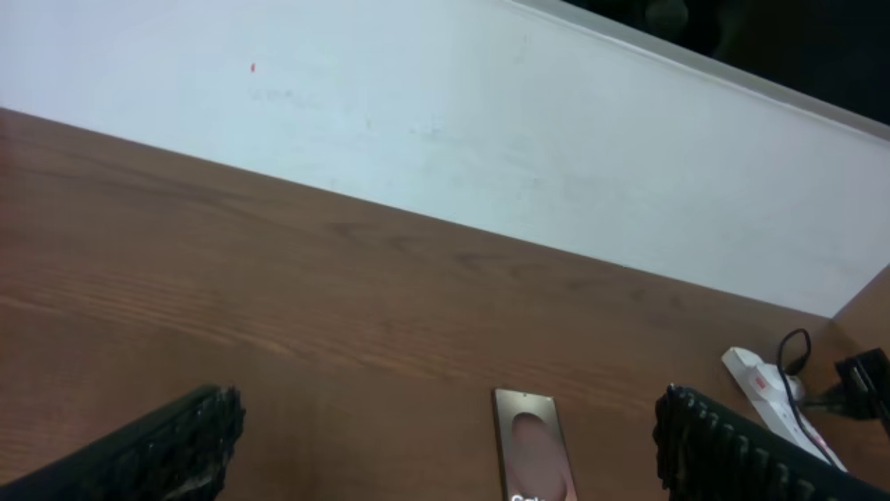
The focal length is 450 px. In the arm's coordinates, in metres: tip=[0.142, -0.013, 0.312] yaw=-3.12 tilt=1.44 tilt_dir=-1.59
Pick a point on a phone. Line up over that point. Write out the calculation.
Phone: at (536, 471)
Going straight down, the gripper lands: below the image
Error right in the image: about 0.197 m
Error up in the image: about 0.192 m
Image right, in the arm's axes = (cos(yaw), sin(yaw)) = (cos(-3.12), sin(-3.12)) = (-1.000, -0.022)
Image up, in the arm's axes = (-sin(yaw), cos(yaw)) = (0.022, -1.000)
Move = error right * image right + error up * image up = 0.197 * (-1.000, -0.022) + 0.192 * (0.022, -1.000) = (-0.193, -0.196) m
Target = tip + move = (0.142, -0.013) + (-0.193, -0.196) = (-0.051, -0.209) m
Distance to move = sqrt((-0.193)^2 + (-0.196)^2) = 0.275 m
Lined up already (within 0.02 m)? 0.275 >= 0.02, so no
